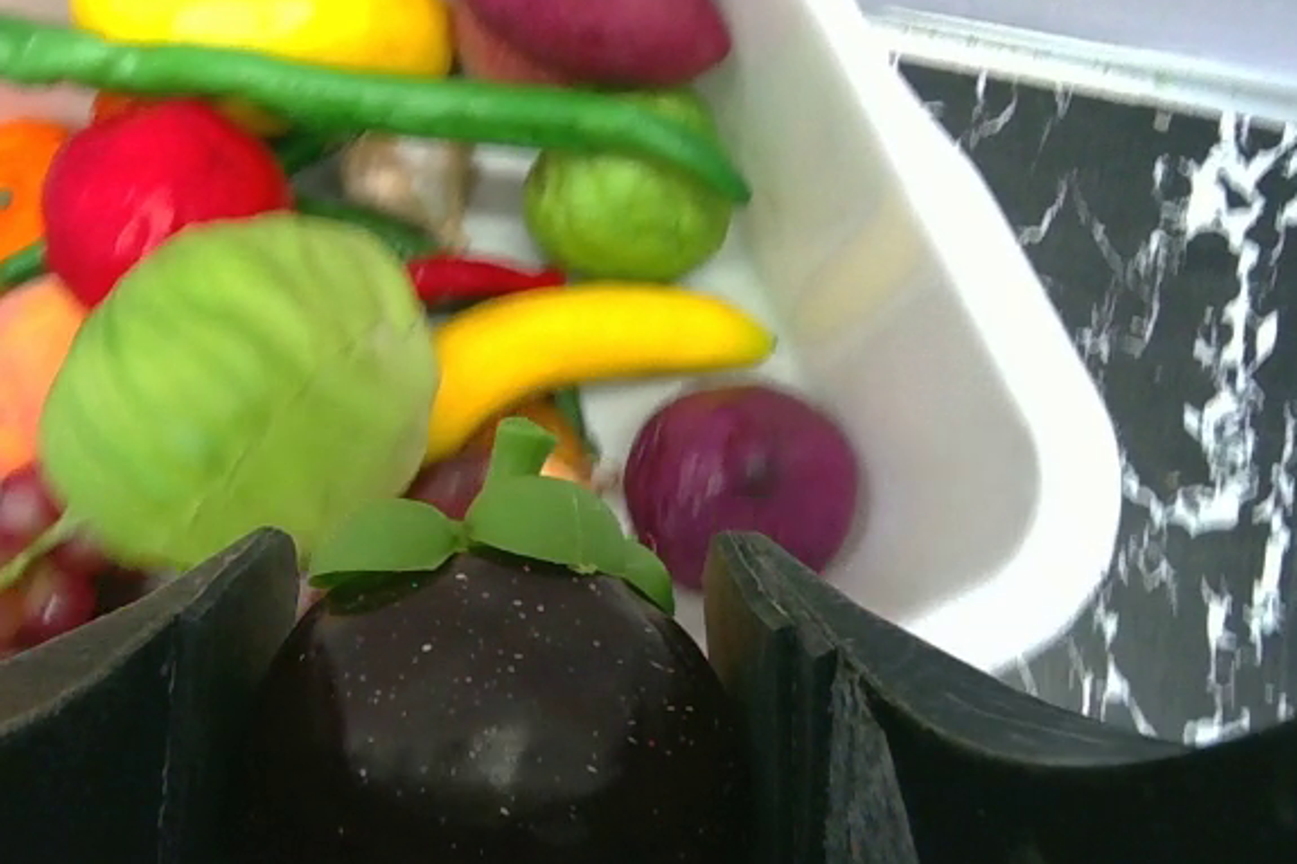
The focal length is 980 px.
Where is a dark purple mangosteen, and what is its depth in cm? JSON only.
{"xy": [488, 768], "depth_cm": 9.6}
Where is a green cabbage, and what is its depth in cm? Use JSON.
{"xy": [242, 382], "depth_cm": 20.9}
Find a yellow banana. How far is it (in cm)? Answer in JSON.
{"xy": [594, 330], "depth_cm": 32.2}
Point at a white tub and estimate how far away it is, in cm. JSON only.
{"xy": [953, 452], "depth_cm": 25.0}
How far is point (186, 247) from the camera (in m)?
0.221
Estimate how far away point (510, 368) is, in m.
0.310
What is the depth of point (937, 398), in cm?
25.0
